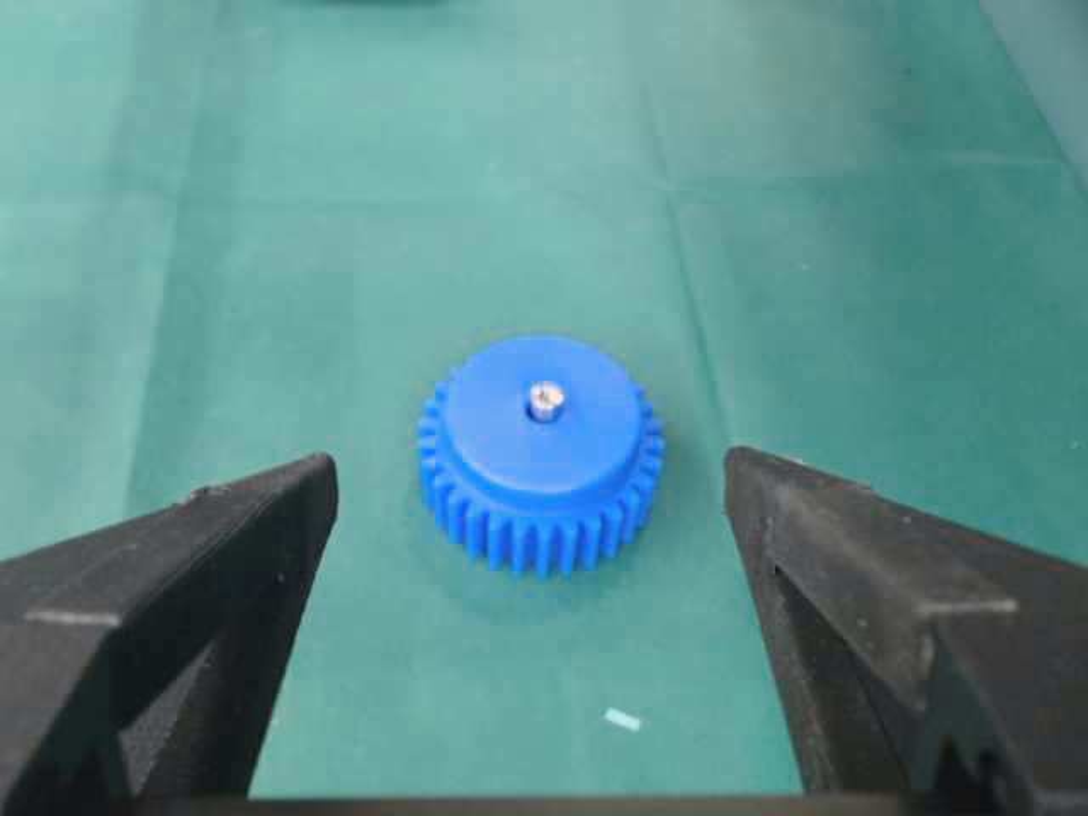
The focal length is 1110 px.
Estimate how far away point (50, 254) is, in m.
0.493
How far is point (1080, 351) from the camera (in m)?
0.479
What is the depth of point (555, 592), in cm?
40.0
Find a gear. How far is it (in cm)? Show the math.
Pixel: (541, 442)
Opposite edges: (420, 455), (662, 455)
Apparent size = 662 − 420 = 242 px
Physical size ≈ 8.9 cm
Depth = focal length × physical size / apparent size = 1110 × 8.9 / 242 = 40.8 cm
